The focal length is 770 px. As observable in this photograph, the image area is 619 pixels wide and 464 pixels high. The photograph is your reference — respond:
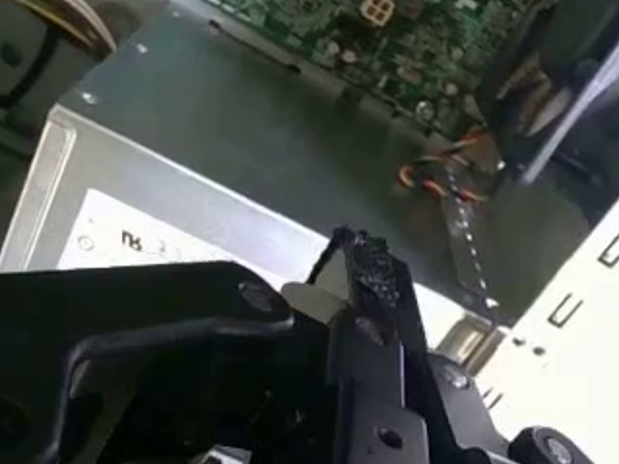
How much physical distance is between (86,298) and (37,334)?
1.1cm

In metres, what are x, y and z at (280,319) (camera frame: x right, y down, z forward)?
(-0.004, 0.013, 0.109)

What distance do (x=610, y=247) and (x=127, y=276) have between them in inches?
5.65

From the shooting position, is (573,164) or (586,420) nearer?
(573,164)

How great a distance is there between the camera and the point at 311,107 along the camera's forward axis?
32.5 cm

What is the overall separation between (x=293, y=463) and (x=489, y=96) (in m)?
0.21

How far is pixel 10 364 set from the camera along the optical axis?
7.7cm

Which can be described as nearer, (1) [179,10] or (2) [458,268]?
(2) [458,268]

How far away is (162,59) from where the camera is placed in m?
0.28

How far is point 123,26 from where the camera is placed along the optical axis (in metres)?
0.35

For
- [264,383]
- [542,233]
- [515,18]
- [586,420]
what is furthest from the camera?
[586,420]

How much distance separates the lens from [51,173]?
21.6 centimetres

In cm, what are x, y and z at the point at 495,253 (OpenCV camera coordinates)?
(6.4, 0.8, 26.1)

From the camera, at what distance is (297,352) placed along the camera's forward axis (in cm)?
11.2

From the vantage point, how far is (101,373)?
8.8cm

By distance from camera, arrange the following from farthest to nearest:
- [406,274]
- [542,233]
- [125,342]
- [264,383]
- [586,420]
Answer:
1. [586,420]
2. [542,233]
3. [406,274]
4. [264,383]
5. [125,342]

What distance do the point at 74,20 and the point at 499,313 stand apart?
220 mm

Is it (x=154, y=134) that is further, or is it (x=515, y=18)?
(x=515, y=18)

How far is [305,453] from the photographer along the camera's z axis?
0.305 ft

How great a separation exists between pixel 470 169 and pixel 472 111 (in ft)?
0.12

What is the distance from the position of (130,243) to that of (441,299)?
0.09m

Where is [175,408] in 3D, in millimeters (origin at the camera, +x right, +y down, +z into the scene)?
(-18, 24, 102)

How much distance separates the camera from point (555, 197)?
23.5 centimetres
